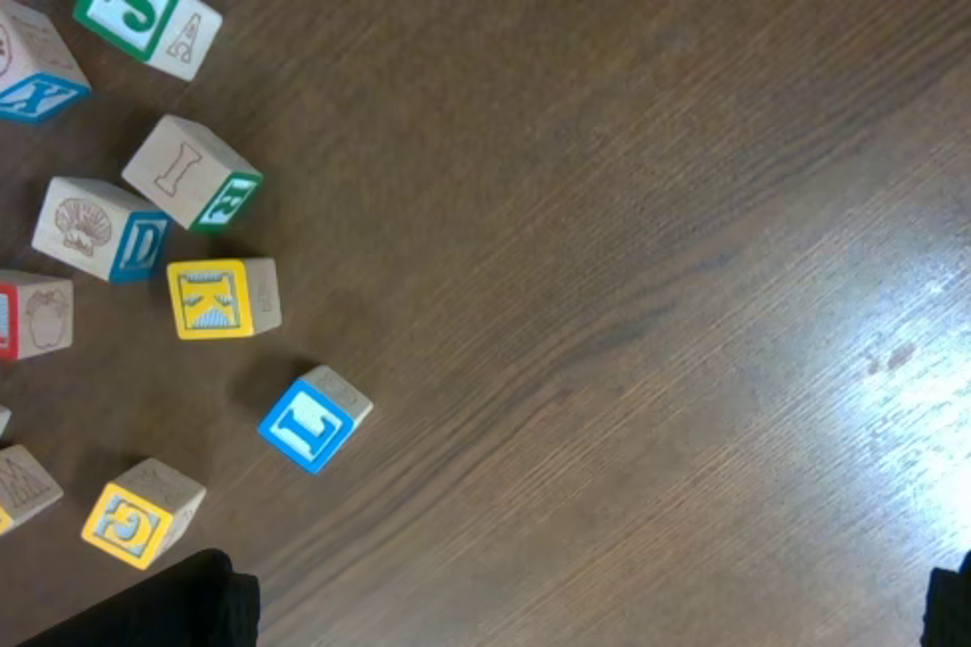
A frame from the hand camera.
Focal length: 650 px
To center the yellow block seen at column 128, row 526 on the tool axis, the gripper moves 18.4cm to the left and 10.9cm down.
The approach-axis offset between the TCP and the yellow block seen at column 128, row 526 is 14.4cm.
